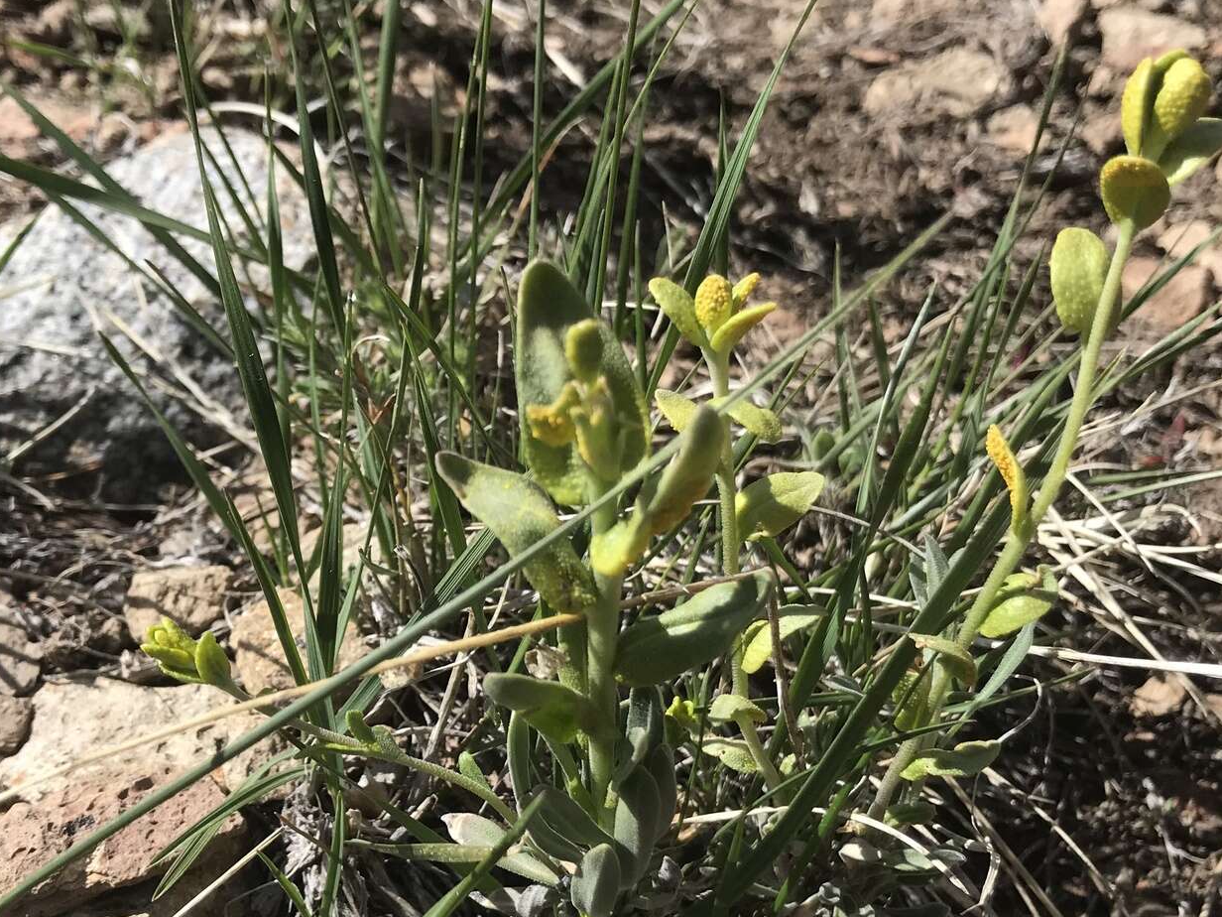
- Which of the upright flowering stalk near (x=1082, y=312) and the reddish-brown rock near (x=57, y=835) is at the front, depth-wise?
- That would be the upright flowering stalk.
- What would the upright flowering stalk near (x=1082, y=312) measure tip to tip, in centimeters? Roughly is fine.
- It's 16 cm long.
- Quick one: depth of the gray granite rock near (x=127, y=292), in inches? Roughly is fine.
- 27 in.
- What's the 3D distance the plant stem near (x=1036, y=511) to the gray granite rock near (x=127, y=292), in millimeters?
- approx 379 mm
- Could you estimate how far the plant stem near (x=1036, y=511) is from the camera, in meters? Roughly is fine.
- The depth is 0.40 m.
